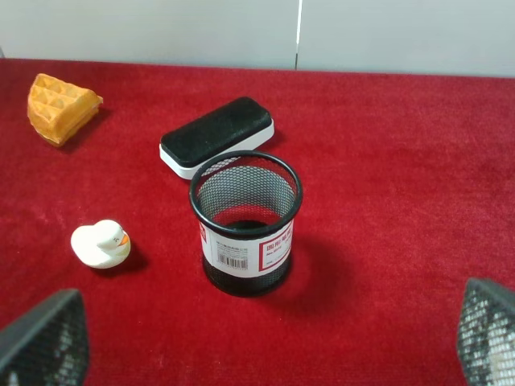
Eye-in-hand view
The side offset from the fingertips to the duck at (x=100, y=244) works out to 13.9 centimeters left.
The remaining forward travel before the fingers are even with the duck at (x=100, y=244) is 27.6 centimeters.
